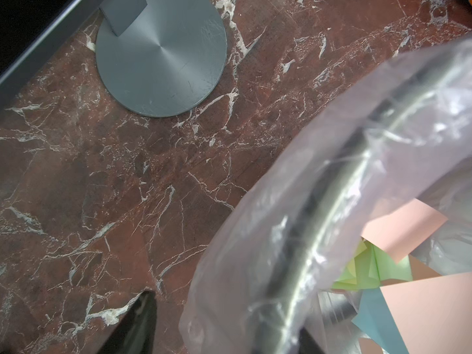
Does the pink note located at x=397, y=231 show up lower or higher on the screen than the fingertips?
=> The pink note located at x=397, y=231 is higher in the photo.
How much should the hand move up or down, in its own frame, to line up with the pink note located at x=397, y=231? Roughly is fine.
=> Move 4 centimeters down.
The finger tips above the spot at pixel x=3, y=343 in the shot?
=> Yes.
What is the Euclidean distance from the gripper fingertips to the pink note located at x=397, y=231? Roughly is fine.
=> The gap is 19 centimeters.
